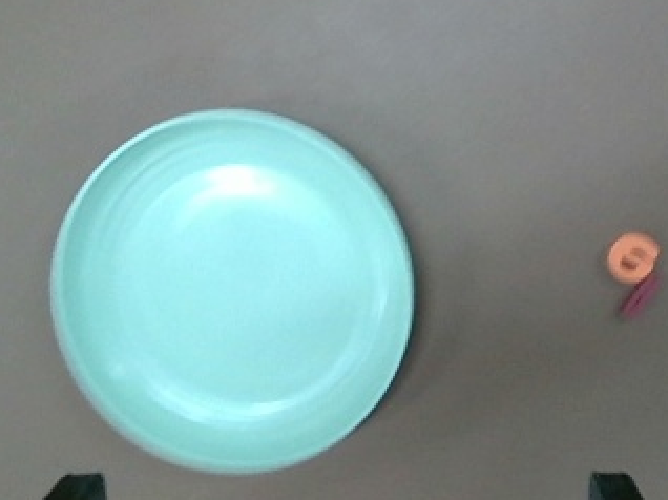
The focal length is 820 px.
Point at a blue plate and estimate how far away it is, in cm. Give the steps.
Location: (234, 269)
Opposite edges: (51, 290), (412, 290)
Span in pixels = 412 - 51 = 361 px
Real span: about 19.8 cm
Depth = focal length * real span / span in pixels = 820 * 19.8 / 361 = 45.0 cm
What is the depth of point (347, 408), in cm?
44.9
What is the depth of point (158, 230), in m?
0.459
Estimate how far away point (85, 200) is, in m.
0.442
